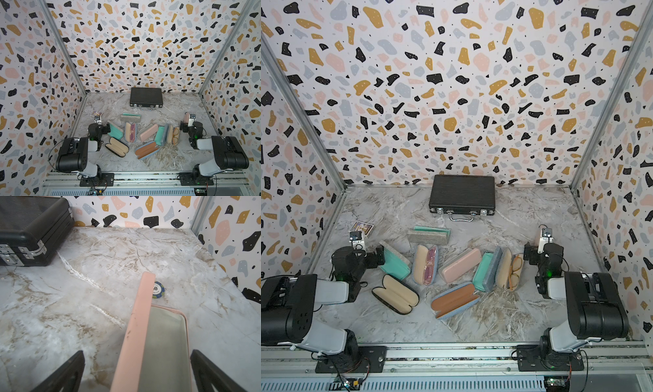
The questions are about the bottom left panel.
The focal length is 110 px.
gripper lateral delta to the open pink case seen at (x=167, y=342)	40 mm right
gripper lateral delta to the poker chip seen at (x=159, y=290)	38 mm right
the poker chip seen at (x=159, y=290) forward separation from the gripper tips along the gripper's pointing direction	132 mm
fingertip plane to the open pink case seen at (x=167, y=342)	51 mm
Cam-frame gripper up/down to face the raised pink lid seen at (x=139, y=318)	Up
